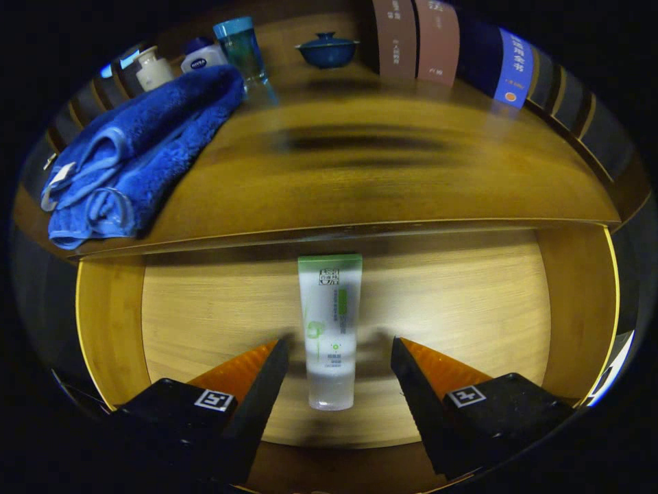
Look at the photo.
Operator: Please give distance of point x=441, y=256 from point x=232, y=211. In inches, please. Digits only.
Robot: 7
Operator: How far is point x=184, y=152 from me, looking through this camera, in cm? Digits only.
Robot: 10
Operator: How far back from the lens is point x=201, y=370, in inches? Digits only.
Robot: 7
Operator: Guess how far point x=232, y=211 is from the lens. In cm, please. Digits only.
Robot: 9
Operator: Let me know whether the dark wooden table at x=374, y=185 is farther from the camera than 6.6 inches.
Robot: no
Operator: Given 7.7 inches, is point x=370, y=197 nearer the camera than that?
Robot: yes
